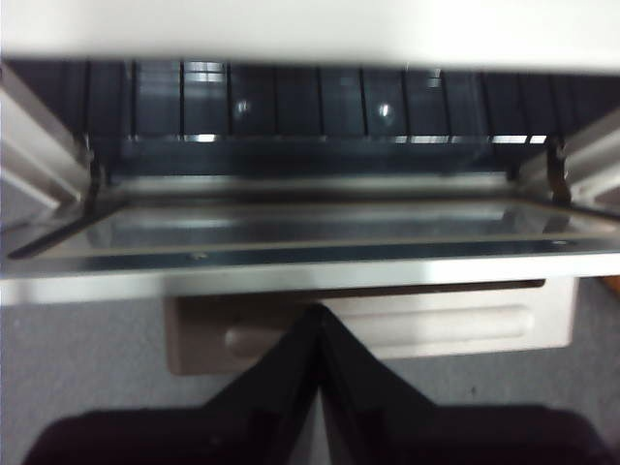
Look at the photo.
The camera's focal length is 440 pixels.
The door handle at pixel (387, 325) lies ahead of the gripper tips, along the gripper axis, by 6.0 cm.
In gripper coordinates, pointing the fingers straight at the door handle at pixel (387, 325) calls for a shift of 3.0 cm to the right and 3.4 cm down.
